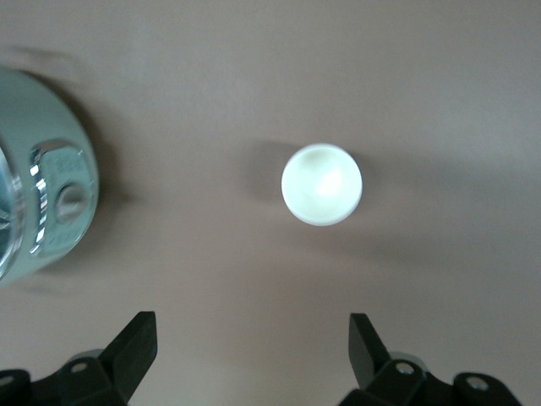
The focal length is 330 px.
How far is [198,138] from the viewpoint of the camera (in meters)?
0.397

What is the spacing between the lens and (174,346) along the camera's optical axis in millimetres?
470

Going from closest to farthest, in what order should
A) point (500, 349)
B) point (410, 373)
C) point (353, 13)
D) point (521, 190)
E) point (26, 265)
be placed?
point (410, 373), point (26, 265), point (353, 13), point (521, 190), point (500, 349)

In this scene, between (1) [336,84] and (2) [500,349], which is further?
(2) [500,349]

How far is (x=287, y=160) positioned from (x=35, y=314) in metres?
0.430

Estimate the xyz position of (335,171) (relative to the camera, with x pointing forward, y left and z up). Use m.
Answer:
(0.325, -0.061, 0.035)

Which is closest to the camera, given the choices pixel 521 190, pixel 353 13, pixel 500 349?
pixel 353 13

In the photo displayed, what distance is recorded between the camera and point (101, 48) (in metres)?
0.379

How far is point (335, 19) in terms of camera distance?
0.355m

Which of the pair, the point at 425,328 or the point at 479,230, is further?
the point at 425,328

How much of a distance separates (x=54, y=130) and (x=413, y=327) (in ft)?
1.603

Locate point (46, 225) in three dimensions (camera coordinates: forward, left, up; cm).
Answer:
(31.6, 22.1, -1.8)

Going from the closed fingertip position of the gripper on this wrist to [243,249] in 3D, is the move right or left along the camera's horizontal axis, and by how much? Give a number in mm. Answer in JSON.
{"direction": "left", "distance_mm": 29}

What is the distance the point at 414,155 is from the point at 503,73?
0.409 feet

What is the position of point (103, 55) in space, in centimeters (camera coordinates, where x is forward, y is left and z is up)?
(38.1, 19.9, 17.7)

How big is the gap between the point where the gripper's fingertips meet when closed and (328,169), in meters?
0.201

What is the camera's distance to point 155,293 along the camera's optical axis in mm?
452

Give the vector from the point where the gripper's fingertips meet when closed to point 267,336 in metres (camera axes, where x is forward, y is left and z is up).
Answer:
(0.291, -0.002, -0.118)

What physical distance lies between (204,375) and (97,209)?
28.1cm

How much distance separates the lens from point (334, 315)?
440mm

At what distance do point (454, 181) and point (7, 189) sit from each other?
0.463 meters

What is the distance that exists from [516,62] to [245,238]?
0.366 m

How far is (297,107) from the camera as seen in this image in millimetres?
380

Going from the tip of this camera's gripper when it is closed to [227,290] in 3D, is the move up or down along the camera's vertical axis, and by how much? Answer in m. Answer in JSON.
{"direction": "down", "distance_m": 0.051}

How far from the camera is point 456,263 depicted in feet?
1.350

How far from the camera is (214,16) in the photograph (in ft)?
1.191

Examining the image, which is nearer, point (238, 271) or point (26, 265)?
point (26, 265)
